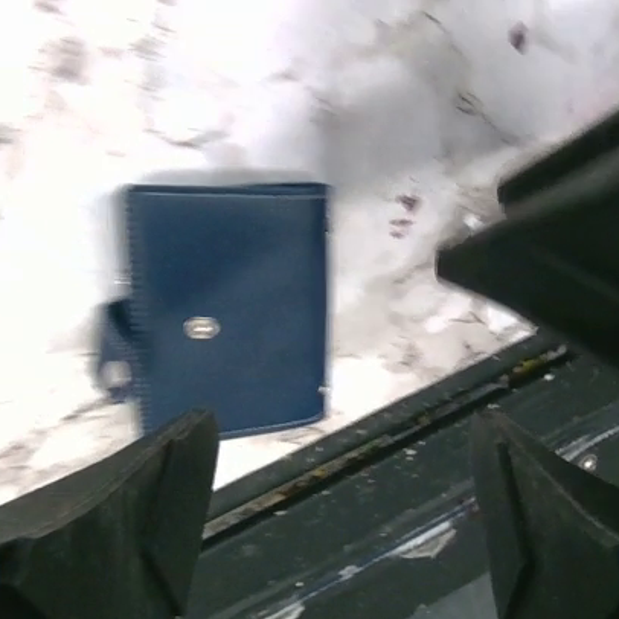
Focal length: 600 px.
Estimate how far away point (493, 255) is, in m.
0.179
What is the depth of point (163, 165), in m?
0.215
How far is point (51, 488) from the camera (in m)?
0.093
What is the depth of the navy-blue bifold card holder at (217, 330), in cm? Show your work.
Physical size ≈ 8.6 cm
Edge pixels: (104, 310), (327, 310)
Size in the image = 327 − 104 = 223 px
Distance from the camera = focal length × physical size / size in the image = 600 × 8.6 / 223 = 23.1 cm
